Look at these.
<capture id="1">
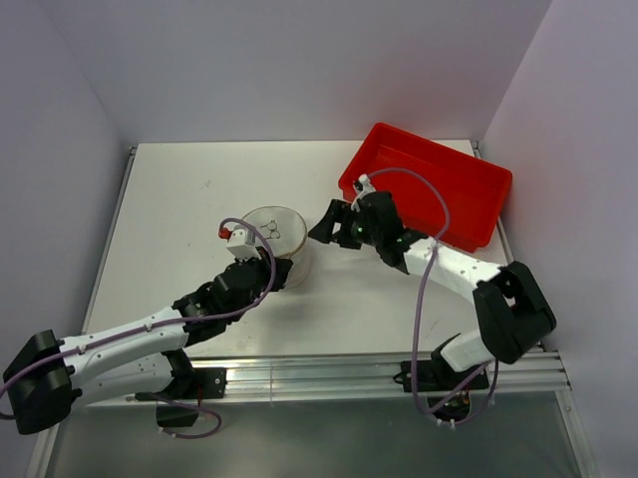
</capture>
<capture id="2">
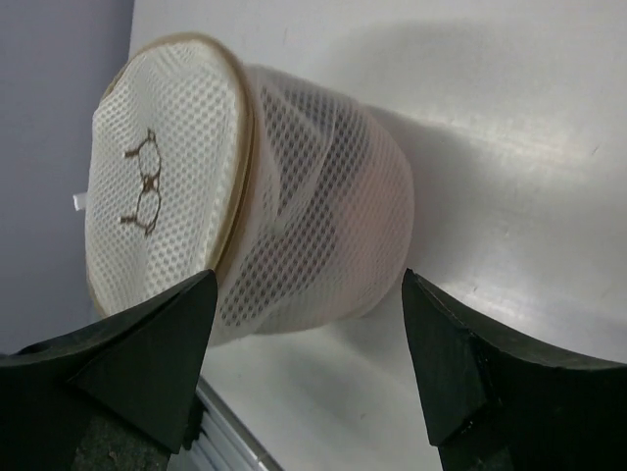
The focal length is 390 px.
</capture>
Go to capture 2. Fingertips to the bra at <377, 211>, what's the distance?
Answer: My estimate: 8.9 centimeters.
